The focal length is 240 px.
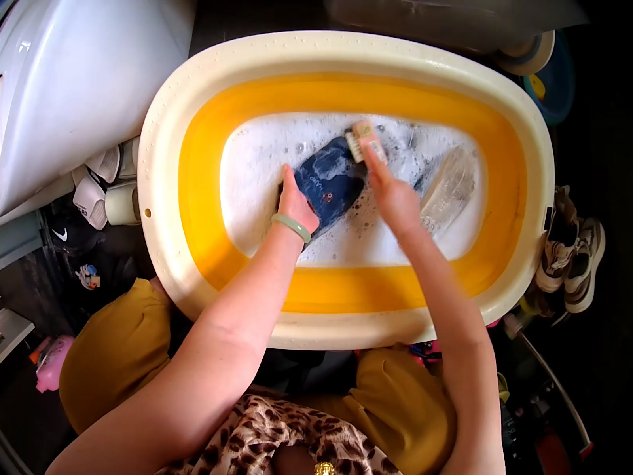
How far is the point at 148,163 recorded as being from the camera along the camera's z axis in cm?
27.1

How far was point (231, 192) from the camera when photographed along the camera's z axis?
44.4 cm

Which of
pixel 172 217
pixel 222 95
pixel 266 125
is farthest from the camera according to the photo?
pixel 266 125

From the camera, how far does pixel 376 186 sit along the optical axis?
0.412 metres

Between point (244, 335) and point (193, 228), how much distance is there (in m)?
0.225

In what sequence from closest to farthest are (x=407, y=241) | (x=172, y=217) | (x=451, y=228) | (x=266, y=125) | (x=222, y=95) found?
1. (x=222, y=95)
2. (x=172, y=217)
3. (x=407, y=241)
4. (x=266, y=125)
5. (x=451, y=228)

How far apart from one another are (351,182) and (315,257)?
0.560ft

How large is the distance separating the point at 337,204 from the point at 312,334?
9.45 inches

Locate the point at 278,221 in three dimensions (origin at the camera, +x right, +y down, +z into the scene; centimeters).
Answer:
(-6.2, -2.6, 39.9)

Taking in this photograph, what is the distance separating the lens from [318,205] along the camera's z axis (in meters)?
0.445

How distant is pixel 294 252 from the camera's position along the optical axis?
38.0 centimetres

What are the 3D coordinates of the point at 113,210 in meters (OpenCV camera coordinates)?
(-0.472, -0.064, 0.420)

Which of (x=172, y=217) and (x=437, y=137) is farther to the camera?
(x=437, y=137)

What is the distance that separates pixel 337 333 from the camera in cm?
37.5

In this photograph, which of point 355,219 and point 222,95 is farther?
point 355,219

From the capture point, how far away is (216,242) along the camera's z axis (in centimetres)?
43.5

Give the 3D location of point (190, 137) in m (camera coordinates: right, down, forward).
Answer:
(-0.191, -0.157, 0.315)

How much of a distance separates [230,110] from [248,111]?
36 millimetres

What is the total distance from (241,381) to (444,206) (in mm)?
485

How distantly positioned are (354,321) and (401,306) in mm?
102

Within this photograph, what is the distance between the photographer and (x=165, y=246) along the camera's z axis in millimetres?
316

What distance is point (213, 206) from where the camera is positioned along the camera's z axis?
42.8 cm
